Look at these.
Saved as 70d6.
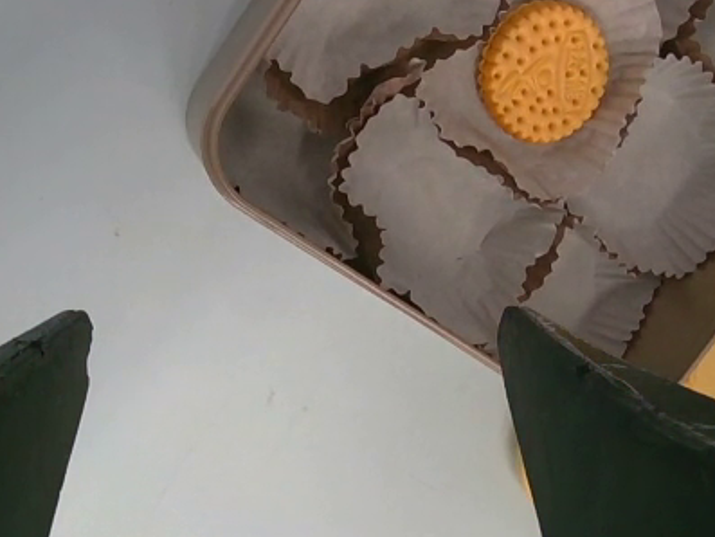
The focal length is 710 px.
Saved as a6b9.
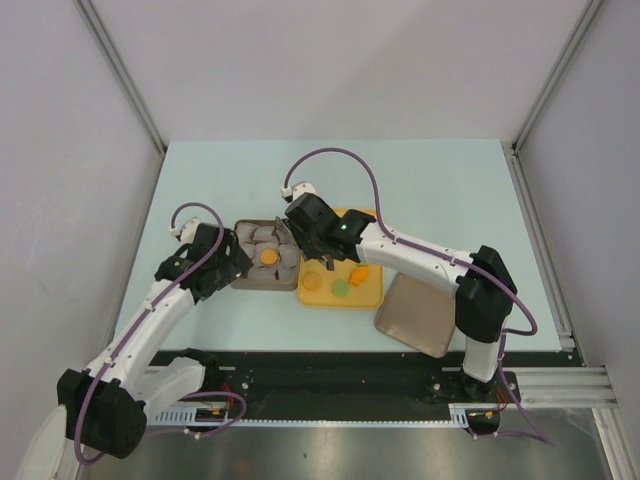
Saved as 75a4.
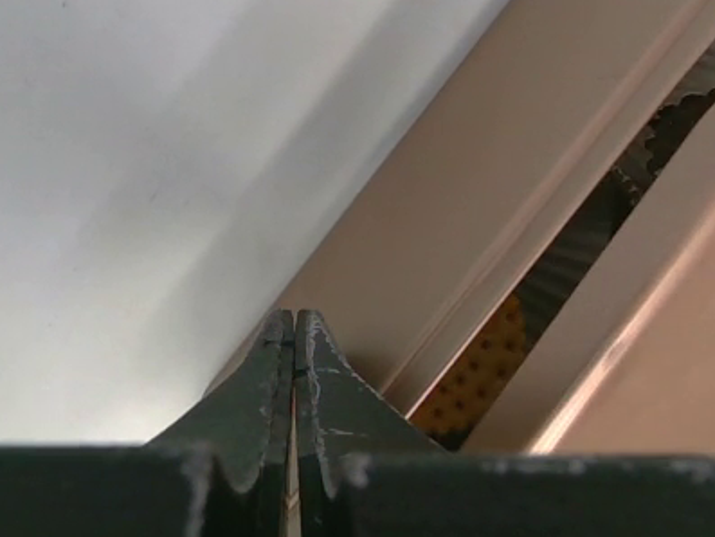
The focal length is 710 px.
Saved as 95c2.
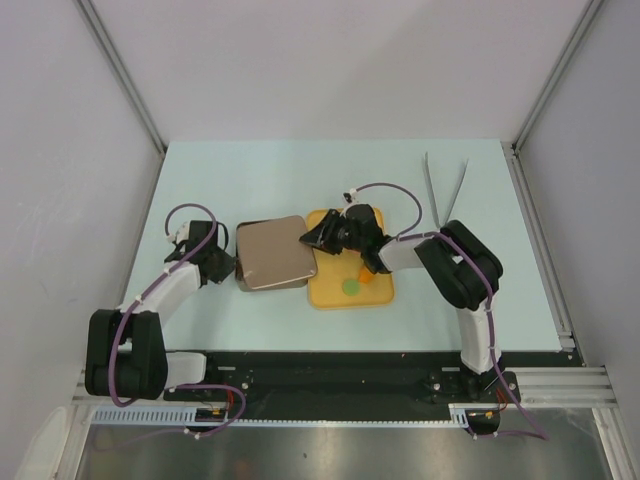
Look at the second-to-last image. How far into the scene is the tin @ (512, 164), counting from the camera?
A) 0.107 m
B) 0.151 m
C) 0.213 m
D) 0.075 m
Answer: B
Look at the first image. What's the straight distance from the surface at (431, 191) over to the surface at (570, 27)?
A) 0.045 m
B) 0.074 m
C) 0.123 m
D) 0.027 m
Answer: B
